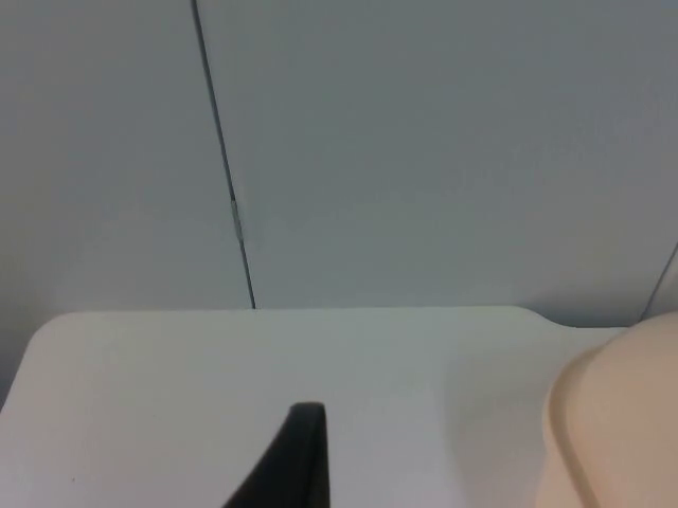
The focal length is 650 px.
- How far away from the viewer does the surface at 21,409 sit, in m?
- 0.579 m
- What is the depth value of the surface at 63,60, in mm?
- 450 mm
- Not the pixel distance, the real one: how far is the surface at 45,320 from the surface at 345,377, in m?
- 0.316 m
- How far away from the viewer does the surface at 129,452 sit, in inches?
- 21.5 in
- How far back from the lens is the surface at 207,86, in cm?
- 46.5 cm
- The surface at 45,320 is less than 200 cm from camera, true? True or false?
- true
